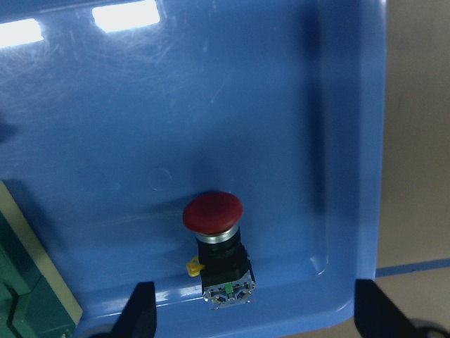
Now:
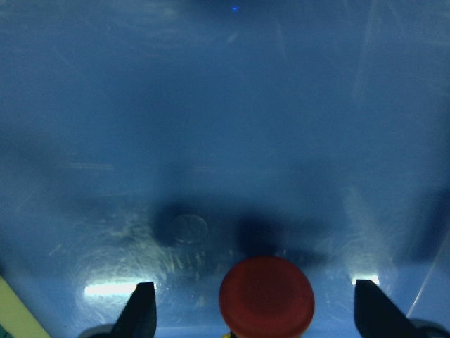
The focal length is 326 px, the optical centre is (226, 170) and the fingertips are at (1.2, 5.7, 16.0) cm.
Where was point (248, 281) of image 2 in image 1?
[199, 204]
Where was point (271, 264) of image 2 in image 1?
[214, 195]
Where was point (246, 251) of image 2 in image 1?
[198, 192]
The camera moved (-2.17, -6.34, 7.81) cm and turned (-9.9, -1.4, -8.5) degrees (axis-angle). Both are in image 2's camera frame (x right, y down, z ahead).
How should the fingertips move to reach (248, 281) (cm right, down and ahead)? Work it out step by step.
Match in image 1: (199, 204)
Lens distortion: small
Corrected for the turn = (199, 204) rotated by (9.9, 1.4, 8.5) degrees = (207, 144)
Shift in y = 144 − 281 = -137 px
Pixels from centre = 144 − 170 = -26 px
Depth = (focal length × move down − pixels from centre × move ahead) / shift = (326 × (-6.34) − (-26) × 7.81) / (-137) = (-2066.84 − (-203.06)) / (-137) = -1863.78 / (-137) = 13.6 cm
Right of the camera = (x − centre x) × depth / focal length = (248 − 226) × 13.6 / 326 = 0.9 cm
Down from the camera = (y − centre y) × depth / focal length = (281 − 170) × 13.6 / 326 = 4.6 cm
Offset = (right, down, depth) − fingertips = (0.9, 4.6, 13.6) − (1.2, 5.7, 16.0) = (-0.3, -1.1, -2.4) cm
Between the fingers? maybe
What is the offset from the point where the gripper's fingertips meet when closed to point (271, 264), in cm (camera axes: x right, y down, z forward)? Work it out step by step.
Match in image 1: (214, 195)
Lens distortion: small
Corrected for the turn = (214, 195) rotated by (9.9, 1.4, 8.5) degrees = (223, 137)
Shift in y = 137 − 264 = -127 px
Pixels from centre = 137 − 170 = -33 px
Depth = (focal length × move down − pixels from centre × move ahead) / shift = (326 × (-6.34) − (-33) × 7.81) / (-127) = (-2066.84 − (-257.73)) / (-127) = -1809.11 / (-127) = 14.2 cm
Right of the camera = (x − centre x) × depth / focal length = (271 − 226) × 14.2 / 326 = 2.0 cm
Down from the camera = (y − centre y) × depth / focal length = (264 − 170) × 14.2 / 326 = 4.1 cm
Offset = (right, down, depth) − fingertips = (2.0, 4.1, 14.2) − (1.2, 5.7, 16.0) = (0.8, -1.6, -1.8) cm
Between the fingers? maybe
